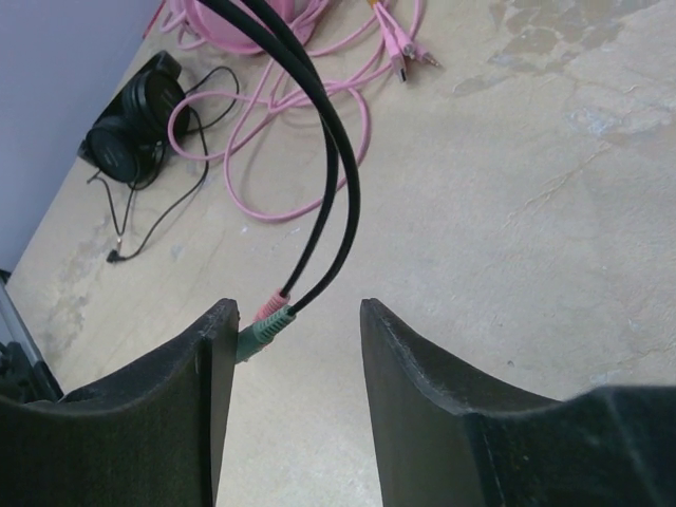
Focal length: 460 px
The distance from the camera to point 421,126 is 31 centimetres.
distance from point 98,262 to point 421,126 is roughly 37 centimetres
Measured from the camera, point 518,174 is 26 centimetres away.
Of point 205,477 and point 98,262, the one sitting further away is point 98,262.
